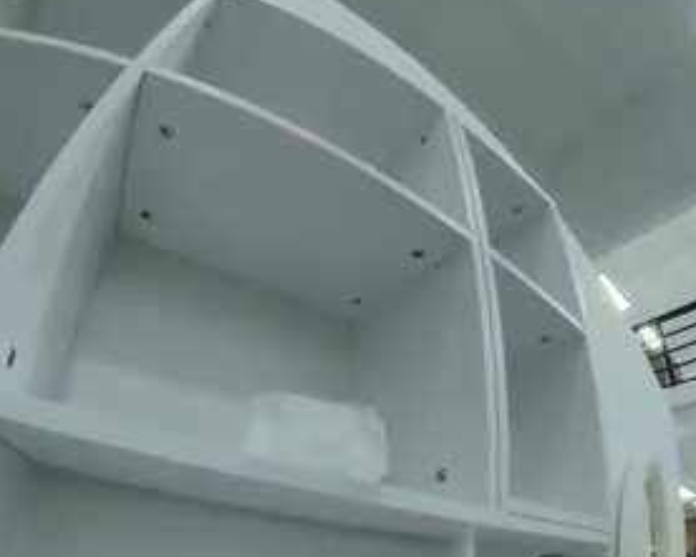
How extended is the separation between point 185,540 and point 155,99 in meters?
0.478

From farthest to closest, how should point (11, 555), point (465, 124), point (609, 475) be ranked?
point (465, 124)
point (609, 475)
point (11, 555)

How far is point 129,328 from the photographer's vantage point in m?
0.428

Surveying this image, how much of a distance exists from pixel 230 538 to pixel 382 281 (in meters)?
0.400

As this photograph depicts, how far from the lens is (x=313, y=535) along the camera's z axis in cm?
42.9

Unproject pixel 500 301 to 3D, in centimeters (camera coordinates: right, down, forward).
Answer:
(22.1, 2.5, 56.0)

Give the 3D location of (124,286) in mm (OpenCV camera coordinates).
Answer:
(-286, -5, 453)

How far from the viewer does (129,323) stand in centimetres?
43.1

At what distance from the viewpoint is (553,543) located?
40.7 cm

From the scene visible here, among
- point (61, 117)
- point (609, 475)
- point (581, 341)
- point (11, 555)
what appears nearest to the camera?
point (11, 555)

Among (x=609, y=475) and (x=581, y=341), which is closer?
(x=609, y=475)

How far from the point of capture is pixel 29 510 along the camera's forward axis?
25.9 centimetres

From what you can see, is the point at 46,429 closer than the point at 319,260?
Yes

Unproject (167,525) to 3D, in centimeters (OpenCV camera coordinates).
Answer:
(-20.3, 27.2, 33.5)

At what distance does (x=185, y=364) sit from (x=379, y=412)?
0.863 ft

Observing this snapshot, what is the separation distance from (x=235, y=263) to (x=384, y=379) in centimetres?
26.4

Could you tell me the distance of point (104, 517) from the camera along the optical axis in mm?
302

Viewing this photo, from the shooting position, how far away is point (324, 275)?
551mm

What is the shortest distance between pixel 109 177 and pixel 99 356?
20.6 cm

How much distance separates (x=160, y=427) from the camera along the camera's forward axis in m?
0.385

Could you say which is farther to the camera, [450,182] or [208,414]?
[450,182]

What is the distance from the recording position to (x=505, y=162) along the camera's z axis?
728 mm

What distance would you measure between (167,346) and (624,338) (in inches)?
78.93
